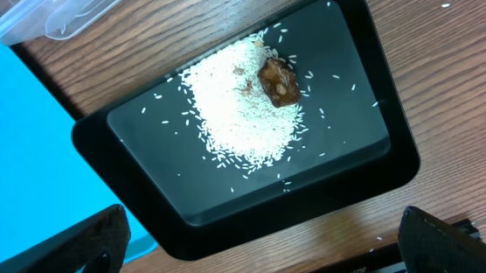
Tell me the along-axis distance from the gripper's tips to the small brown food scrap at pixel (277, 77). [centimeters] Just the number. 15.9
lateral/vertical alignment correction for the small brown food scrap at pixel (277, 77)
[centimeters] right by 1.2, up by 0.2
